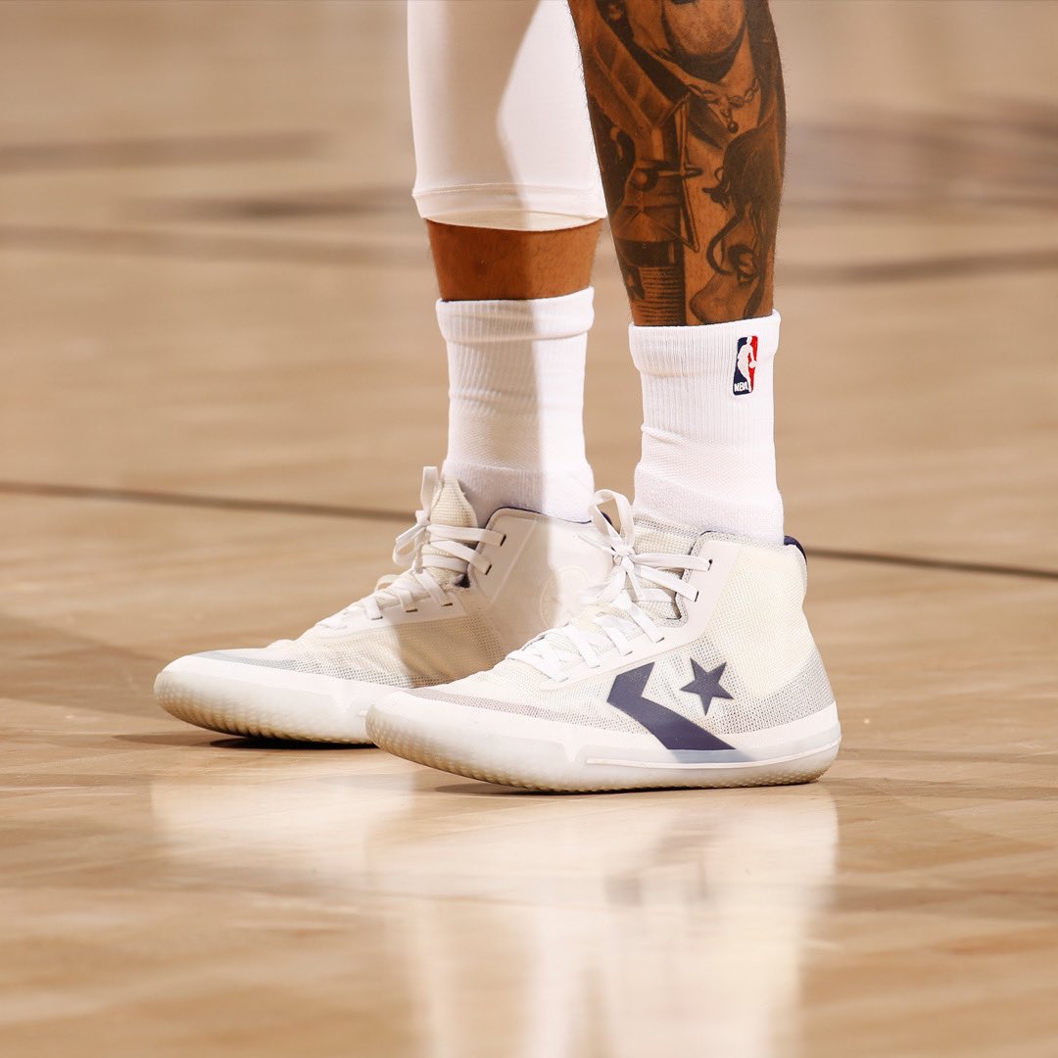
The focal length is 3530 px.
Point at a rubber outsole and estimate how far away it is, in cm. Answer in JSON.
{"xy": [573, 769], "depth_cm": 227.1}
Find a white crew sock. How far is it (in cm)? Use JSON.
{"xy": [519, 404], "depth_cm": 254.6}
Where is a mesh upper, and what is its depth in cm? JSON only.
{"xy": [728, 642], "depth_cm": 232.2}
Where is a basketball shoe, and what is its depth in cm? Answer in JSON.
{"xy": [644, 678], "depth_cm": 231.3}
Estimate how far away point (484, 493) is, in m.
2.542
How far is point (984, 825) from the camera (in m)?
2.169
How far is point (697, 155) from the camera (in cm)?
230.2
